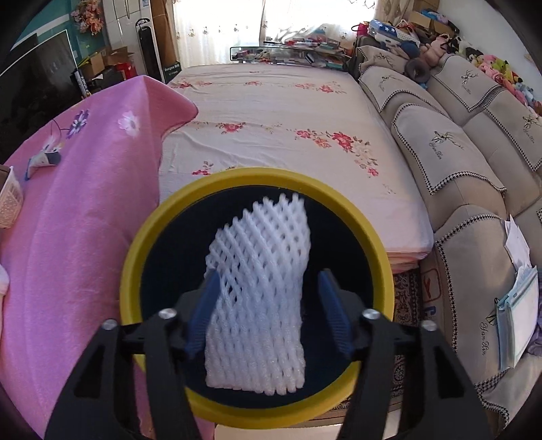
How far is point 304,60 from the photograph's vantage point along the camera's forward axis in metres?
1.643

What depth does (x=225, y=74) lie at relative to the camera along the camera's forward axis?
1477mm

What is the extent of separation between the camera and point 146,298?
0.154 meters

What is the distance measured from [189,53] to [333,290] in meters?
2.863

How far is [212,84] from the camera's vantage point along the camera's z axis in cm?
134.3

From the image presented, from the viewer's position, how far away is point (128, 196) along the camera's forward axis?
0.593ft

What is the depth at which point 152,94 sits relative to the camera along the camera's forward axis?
0.254 metres

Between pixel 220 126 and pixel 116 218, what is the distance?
99.1 cm

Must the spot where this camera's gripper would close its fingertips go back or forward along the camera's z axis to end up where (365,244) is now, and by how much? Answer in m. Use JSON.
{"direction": "forward", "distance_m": 0.040}

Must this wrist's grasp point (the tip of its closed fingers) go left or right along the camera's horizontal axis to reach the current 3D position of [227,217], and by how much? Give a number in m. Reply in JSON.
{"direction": "left", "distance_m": 0.048}

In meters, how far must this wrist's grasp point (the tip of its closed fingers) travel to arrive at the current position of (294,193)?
0.102

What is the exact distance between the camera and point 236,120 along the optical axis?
1031mm

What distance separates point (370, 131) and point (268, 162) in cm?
70.3

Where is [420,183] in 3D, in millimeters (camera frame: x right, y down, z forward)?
(714, -180, 781)

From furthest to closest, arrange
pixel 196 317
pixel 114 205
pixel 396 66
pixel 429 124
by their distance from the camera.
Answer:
pixel 396 66 → pixel 429 124 → pixel 114 205 → pixel 196 317

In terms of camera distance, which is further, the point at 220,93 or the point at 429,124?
the point at 220,93

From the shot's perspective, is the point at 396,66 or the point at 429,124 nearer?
the point at 429,124

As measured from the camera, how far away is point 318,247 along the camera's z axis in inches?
9.18

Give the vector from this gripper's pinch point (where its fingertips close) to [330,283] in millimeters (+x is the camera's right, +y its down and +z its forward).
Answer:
(30, -6, -31)

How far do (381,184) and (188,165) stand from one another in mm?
859

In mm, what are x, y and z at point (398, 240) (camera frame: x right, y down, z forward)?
(491, 70, 680)

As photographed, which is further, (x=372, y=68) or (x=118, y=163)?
(x=372, y=68)

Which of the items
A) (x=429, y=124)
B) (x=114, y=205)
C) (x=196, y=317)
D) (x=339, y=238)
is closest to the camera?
(x=196, y=317)

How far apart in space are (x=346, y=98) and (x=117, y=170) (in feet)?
5.223

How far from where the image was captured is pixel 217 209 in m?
0.215

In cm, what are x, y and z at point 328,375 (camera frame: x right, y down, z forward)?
(5.0, 12.9, 13.5)
